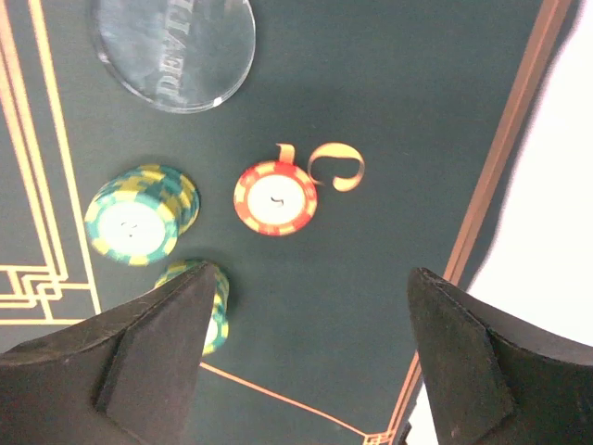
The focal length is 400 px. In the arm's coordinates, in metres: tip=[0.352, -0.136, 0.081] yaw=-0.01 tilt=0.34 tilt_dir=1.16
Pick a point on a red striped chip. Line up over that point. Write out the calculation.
Red striped chip: pixel (275, 197)
Spot straight below the gripper: (294, 194)
Offset right in the picture ≈ -0.010 m
Offset up in the picture ≈ -0.001 m
Picture right, in the arm's axes = (cos(yaw), sin(yaw)) = (cos(-0.01), sin(-0.01)) = (1.000, -0.010)
Picture up, in the arm's axes = (-sin(yaw), cos(yaw)) = (0.010, 1.000)
Move = offset right × picture right + offset up × picture up = -0.010 × (1.000, -0.010) + (-0.001) × (0.010, 1.000) = (-0.010, -0.001) m
Goal = tip + move = (0.352, -0.136) + (-0.010, -0.001) = (0.342, -0.137) m
Distance to move = √((-0.010)² + (-0.001)²) = 0.010 m
Lined up to begin with (within 0.02 m)? 0.010 < 0.02, so yes
